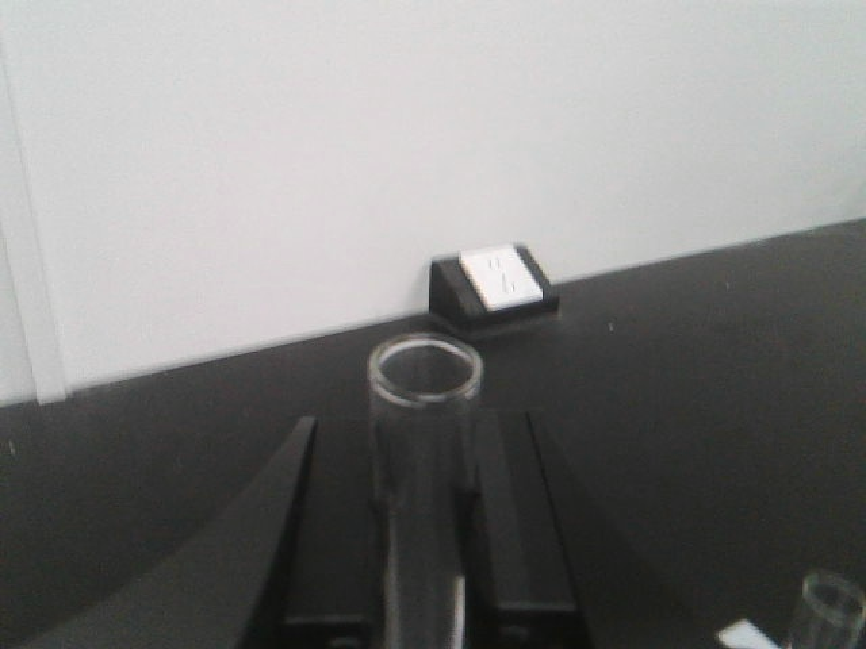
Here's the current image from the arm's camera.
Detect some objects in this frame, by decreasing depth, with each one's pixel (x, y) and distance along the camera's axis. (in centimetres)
- white card: [501, 279]; 83.5 cm
- clear glass cup: [425, 387]; 10.4 cm

